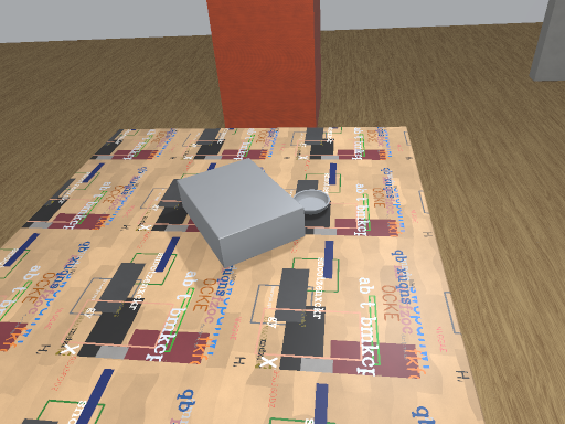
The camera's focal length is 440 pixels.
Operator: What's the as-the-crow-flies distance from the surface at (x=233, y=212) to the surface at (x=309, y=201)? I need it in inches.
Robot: 6.0 in
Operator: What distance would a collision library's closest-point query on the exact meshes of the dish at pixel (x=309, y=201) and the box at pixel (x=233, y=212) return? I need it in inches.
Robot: 0.7 in
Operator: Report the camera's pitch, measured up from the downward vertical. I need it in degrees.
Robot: 55°
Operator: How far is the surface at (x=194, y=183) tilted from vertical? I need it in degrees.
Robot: 90°
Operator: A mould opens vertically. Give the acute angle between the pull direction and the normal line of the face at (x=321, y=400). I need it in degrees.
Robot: 0°
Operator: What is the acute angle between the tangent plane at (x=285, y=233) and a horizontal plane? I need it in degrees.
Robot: 90°
